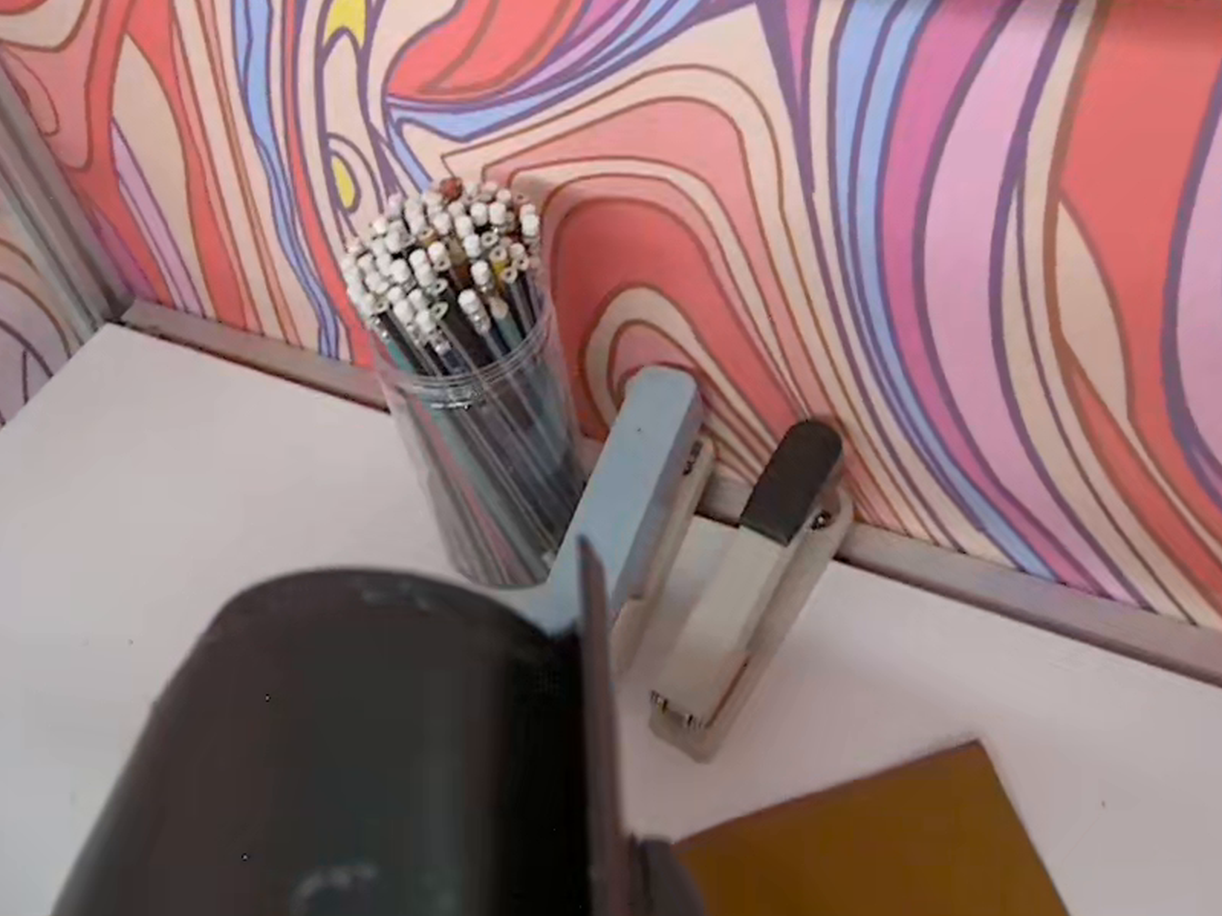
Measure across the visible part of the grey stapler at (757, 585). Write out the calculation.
Physical size ≈ 15.1 cm
Opposite edges: (672, 741), (839, 437)
Apparent size = √((839 - 672)² + (741 - 437)²) = 347 px
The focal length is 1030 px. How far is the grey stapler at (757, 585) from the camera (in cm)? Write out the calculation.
Distance from the camera = focal length · physical size / apparent size = 1030 · 15.1 / 347 = 44.8 cm
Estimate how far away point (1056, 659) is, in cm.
46.4
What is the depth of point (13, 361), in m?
0.722
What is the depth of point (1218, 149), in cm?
35.7
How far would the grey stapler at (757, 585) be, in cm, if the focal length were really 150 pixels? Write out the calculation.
Distance from the camera = focal length · physical size / apparent size = 150 · 15.1 / 347 = 6.5 cm
